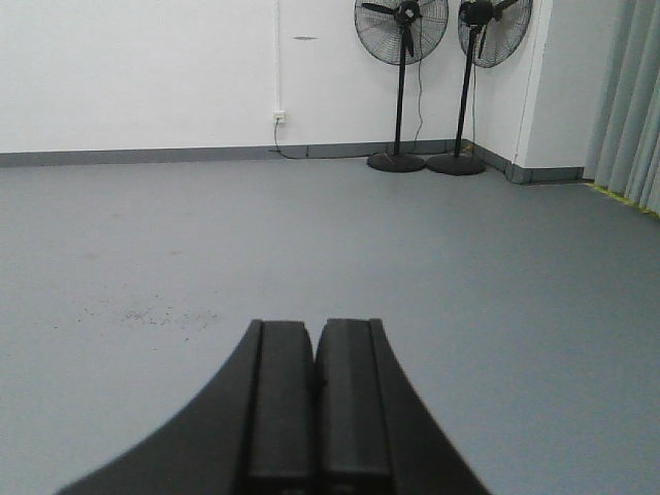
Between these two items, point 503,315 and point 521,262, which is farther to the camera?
point 521,262

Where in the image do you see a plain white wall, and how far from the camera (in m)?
(135, 72), 3.277 m

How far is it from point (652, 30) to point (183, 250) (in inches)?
101.20

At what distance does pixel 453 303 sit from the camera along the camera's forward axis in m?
1.886

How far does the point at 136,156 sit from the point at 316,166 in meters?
1.226

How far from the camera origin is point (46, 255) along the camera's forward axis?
7.317 feet

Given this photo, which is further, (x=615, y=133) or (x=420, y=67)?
(x=420, y=67)

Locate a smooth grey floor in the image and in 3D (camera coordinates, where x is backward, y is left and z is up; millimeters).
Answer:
(464, 268), at (-2139, -625, -182)

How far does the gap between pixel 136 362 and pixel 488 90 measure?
2886 millimetres

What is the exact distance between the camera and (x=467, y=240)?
2.393m

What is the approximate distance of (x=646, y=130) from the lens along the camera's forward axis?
2.694 meters

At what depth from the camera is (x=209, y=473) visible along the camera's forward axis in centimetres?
7.9

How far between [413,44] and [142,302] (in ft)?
7.912

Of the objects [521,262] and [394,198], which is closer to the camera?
[521,262]

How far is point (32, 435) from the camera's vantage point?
1.292 meters

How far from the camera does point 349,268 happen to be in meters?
2.128

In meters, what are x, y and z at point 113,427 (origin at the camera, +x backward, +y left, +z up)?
(-1.318, 0.521, -0.521)

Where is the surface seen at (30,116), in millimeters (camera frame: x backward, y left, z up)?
(-3304, 1844, 708)

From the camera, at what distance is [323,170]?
3375mm
